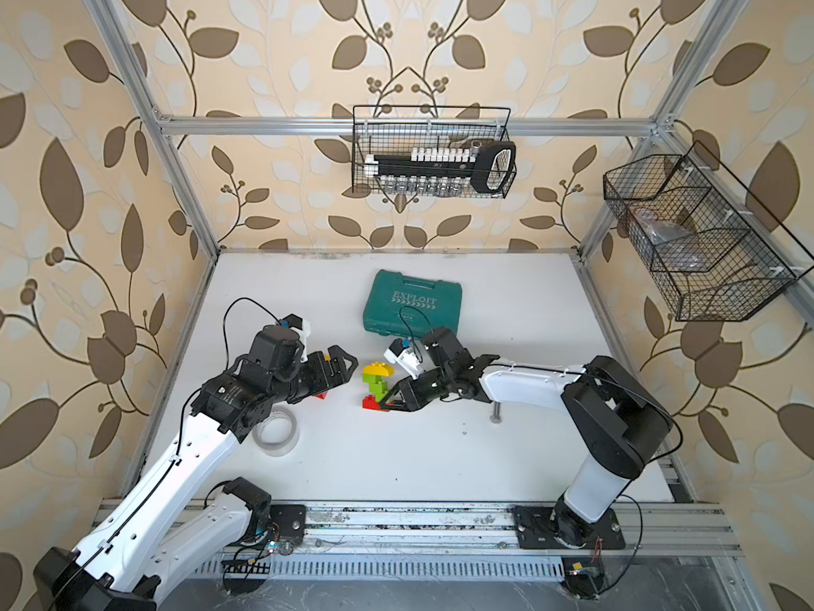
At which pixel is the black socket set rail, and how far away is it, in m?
(488, 166), 0.846 m
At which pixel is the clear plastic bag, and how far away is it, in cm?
(677, 246), 71.2 cm
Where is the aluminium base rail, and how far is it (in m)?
(337, 529), 0.766 m
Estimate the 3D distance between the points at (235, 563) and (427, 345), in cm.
54.5
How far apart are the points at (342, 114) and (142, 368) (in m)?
0.76
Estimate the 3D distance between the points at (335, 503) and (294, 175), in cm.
79.4
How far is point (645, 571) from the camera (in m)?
0.71
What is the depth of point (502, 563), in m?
0.72
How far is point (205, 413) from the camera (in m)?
0.50
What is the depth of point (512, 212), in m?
1.14
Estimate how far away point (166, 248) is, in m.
1.00
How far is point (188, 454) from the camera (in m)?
0.46
